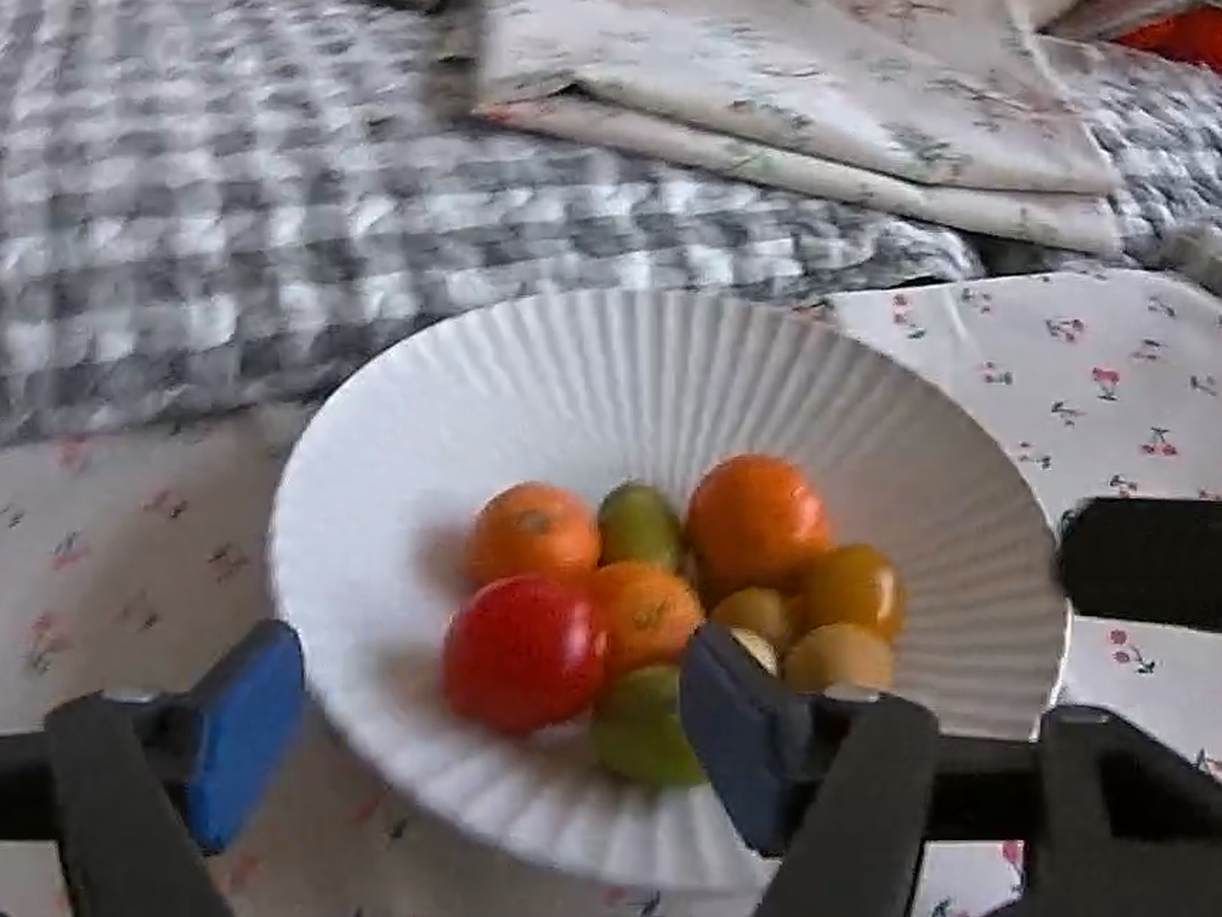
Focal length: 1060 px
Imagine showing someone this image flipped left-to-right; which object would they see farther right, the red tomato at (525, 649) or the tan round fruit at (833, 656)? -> the red tomato
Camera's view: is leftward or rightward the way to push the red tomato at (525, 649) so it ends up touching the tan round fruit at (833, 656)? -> rightward
